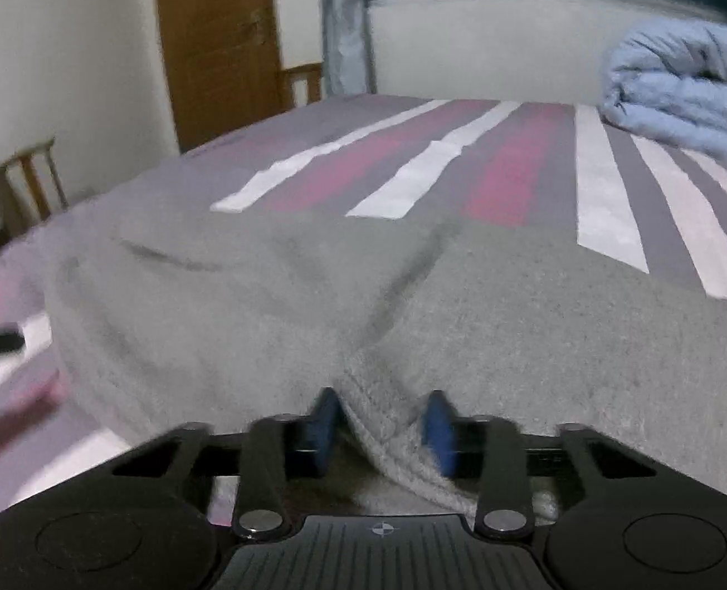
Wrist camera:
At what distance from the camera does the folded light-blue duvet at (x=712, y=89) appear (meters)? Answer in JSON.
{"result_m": 0.471}
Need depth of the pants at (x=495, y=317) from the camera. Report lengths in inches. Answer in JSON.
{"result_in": 6.5}
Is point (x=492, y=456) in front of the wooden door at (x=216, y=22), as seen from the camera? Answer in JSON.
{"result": true}
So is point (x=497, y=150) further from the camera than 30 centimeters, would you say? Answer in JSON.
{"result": true}
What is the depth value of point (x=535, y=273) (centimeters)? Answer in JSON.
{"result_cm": 18.7}
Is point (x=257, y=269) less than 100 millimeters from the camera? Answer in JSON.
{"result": false}
